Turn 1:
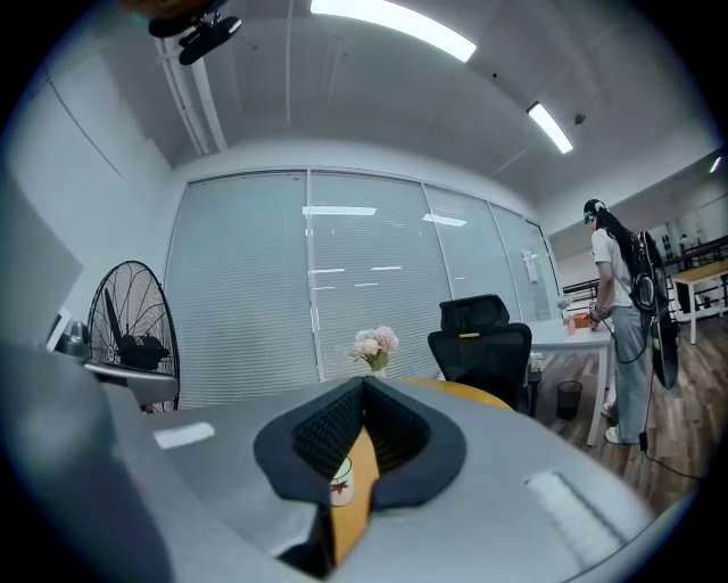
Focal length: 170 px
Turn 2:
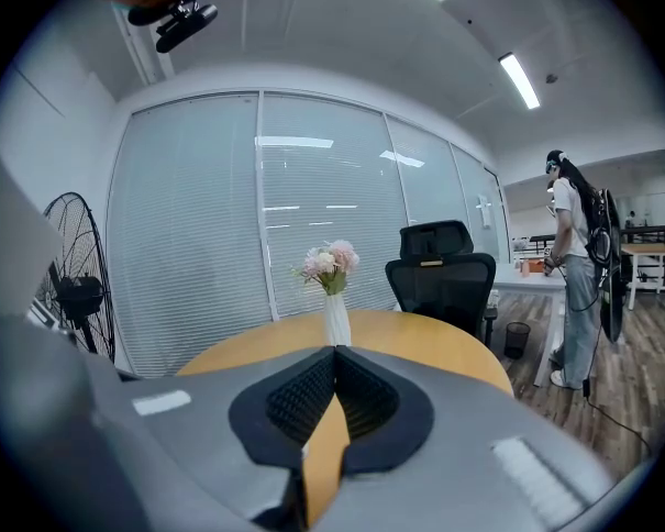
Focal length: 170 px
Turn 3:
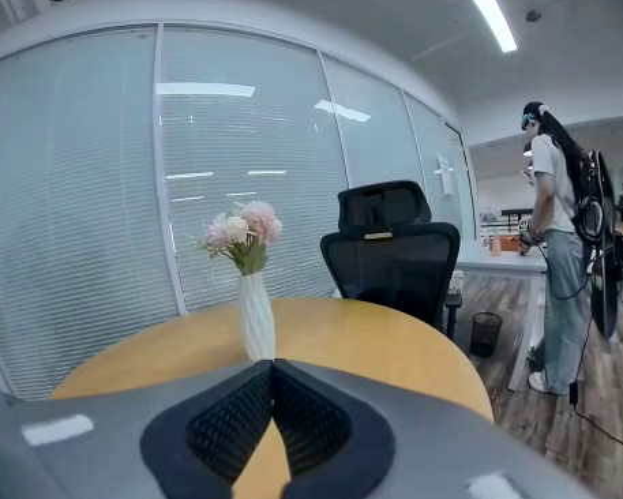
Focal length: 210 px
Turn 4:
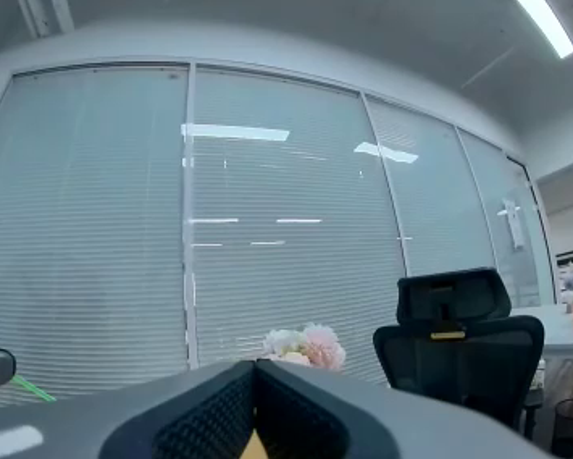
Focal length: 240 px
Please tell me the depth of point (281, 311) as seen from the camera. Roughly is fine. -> 96 centimetres
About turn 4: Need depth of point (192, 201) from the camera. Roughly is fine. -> 95 centimetres
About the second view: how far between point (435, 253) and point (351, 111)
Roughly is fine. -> 138 centimetres
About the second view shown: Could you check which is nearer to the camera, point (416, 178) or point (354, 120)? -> point (354, 120)
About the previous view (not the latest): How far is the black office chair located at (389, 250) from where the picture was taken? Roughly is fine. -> 73 centimetres
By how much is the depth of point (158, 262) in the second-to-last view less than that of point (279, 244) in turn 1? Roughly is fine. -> 34 centimetres
